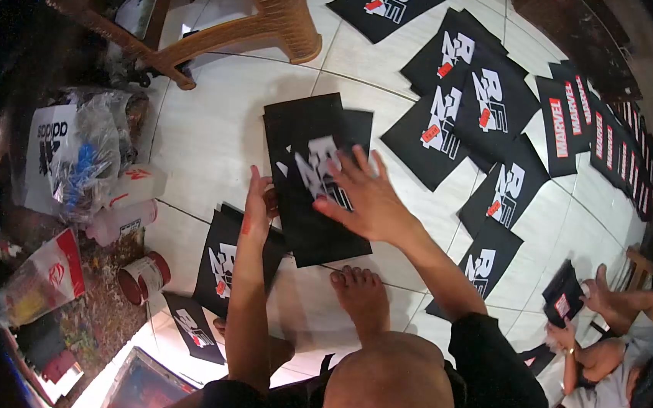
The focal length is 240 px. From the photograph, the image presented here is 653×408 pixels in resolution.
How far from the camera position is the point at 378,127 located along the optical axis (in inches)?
17.54

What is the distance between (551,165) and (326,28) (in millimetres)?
668

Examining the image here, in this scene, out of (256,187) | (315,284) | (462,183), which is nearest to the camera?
(256,187)

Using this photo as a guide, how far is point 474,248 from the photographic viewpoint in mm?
475

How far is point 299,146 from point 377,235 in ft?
0.79

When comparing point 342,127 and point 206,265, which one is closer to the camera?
point 342,127

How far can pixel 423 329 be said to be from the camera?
51.3cm

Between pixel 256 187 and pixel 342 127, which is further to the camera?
pixel 342 127

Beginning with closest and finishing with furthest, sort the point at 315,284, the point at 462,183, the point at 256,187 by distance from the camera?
1. the point at 256,187
2. the point at 462,183
3. the point at 315,284

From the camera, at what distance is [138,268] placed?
447 millimetres

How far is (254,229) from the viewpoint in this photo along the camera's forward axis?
14.89 inches

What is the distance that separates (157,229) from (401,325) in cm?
69.6

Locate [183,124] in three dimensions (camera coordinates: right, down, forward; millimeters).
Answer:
(-349, -191, 474)

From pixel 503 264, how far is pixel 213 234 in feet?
2.38

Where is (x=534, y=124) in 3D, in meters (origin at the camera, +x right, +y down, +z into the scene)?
(0.516, -0.203, 0.393)

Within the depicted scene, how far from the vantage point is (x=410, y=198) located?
0.47 m

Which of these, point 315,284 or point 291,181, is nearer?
point 291,181

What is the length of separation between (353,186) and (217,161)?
316 mm

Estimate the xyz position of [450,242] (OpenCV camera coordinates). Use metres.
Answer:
(0.280, 0.087, 0.480)

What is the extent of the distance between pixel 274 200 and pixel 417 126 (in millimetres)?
326

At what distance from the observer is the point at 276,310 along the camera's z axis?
0.53 m

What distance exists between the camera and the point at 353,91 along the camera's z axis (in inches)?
17.11

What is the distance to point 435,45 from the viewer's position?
15.59 inches
